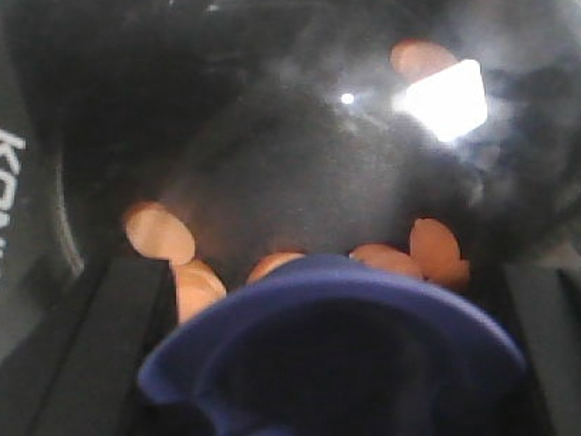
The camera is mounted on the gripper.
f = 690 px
Comparing point (533,304) with point (287,253), the object at greater depth is point (287,253).
The distance from the camera to point (425,271) is 0.240m.
The depth of point (260,203) exceeds that of point (549,37) by 0.063m.
Point (310,80) and point (435,374) sit about 0.152m from each other.
A string stretched from point (260,203) to point (549,37) would measure 0.110m.
The camera sees point (435,374) at a depth of 0.092m.
Point (310,80) has a depth from the camera of 0.228m.
